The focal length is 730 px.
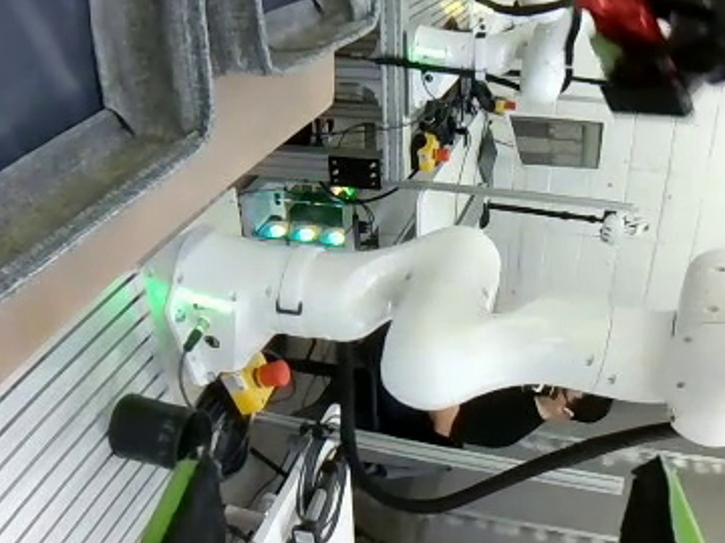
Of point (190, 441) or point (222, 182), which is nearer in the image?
point (222, 182)

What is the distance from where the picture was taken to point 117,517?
84.8cm

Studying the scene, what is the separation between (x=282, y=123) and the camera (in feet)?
2.742

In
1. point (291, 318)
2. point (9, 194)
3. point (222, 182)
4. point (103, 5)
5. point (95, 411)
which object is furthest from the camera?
point (291, 318)

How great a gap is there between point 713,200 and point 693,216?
13.4 cm

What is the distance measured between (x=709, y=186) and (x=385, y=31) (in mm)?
2150

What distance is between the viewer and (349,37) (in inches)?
30.36

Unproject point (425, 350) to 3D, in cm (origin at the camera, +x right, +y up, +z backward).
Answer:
(6.9, -8.6, -78.6)

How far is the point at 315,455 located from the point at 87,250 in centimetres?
71.6

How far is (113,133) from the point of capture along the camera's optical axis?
532mm

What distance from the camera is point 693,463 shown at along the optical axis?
142.32 inches

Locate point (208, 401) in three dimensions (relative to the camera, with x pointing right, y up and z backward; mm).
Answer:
(-225, -187, -1034)

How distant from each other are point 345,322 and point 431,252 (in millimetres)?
132

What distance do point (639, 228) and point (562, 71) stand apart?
1687 millimetres

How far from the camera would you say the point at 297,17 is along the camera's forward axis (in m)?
0.796

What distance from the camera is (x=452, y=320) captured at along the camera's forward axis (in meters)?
0.797

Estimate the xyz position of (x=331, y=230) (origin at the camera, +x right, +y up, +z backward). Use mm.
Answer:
(-112, 149, -2620)

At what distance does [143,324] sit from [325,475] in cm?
47.8

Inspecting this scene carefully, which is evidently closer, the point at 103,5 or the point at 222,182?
the point at 103,5

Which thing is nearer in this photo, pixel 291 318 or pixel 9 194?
pixel 9 194

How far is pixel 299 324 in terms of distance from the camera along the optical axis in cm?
88.6

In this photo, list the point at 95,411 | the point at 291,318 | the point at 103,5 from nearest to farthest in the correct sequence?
the point at 103,5, the point at 95,411, the point at 291,318

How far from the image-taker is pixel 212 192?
70.7cm
